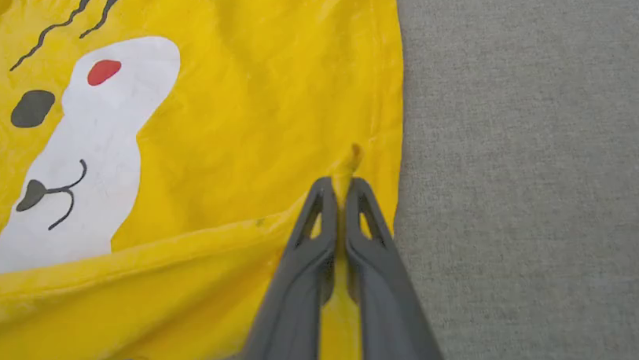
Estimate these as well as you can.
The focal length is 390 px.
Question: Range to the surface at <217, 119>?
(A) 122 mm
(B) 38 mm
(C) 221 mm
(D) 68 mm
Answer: C

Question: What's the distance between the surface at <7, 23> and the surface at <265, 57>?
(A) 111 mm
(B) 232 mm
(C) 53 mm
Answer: B

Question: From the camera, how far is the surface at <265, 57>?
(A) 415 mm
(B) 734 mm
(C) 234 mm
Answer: C

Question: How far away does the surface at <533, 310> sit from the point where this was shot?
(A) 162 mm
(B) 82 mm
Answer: A

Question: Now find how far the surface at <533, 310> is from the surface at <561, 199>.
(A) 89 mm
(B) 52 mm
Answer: B

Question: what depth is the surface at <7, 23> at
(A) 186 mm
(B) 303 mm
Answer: B

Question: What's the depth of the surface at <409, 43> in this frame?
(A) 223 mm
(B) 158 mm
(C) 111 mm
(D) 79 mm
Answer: A

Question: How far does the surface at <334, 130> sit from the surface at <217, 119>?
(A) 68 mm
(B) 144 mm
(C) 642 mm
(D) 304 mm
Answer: A

